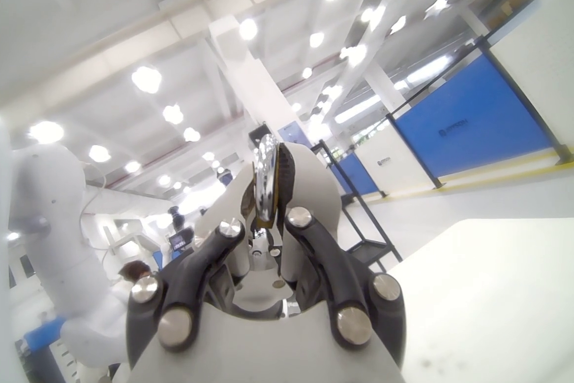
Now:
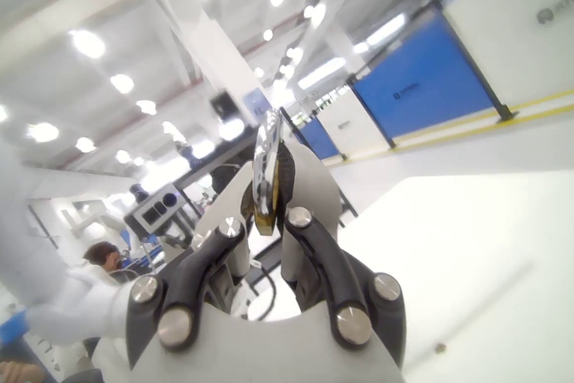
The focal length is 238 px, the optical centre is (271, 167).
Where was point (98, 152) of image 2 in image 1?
[142, 175]
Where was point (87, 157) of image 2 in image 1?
[132, 179]
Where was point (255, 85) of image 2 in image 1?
[293, 119]
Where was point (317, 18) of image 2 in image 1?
[356, 58]
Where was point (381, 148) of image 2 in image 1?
[425, 187]
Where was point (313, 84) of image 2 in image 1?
[349, 119]
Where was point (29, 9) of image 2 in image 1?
[100, 46]
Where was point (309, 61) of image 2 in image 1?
[347, 98]
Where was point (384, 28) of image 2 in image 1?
[425, 67]
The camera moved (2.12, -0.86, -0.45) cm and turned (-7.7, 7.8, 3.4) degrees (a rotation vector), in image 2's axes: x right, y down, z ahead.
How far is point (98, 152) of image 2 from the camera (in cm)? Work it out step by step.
Same point in image 1: (142, 175)
Lens distortion: small
Corrected for the turn = (142, 175) rotated by (7.7, -7.8, -3.4) degrees = (96, 152)
Parallax in x = 96 - 98 = -2 px, too small to triangulate
Estimated depth ≈ 487.9 cm
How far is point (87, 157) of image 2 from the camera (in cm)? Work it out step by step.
Same point in image 1: (132, 179)
Lens distortion: small
Corrected for the turn = (132, 179) rotated by (7.7, -7.8, -3.4) degrees = (85, 157)
Parallax in x = 85 - 87 = -2 px, too small to triangulate
Estimated depth ≈ 485.1 cm
